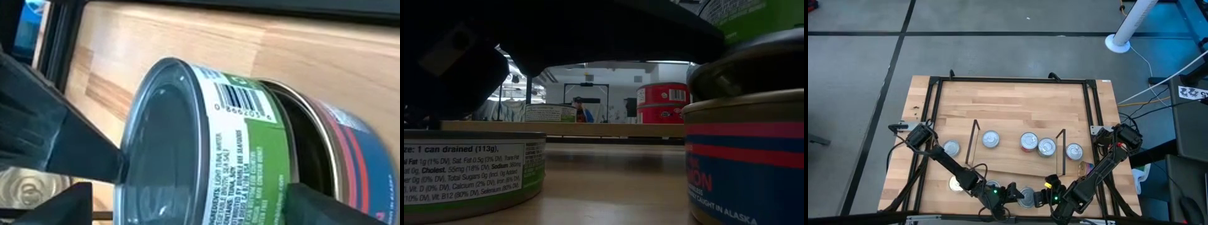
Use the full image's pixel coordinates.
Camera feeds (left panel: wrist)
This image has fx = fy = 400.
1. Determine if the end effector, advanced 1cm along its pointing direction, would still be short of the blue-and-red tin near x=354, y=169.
Yes
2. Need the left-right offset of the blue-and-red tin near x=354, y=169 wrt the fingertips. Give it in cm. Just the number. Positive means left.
-5.7
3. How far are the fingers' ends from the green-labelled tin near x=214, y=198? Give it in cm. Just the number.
0.6
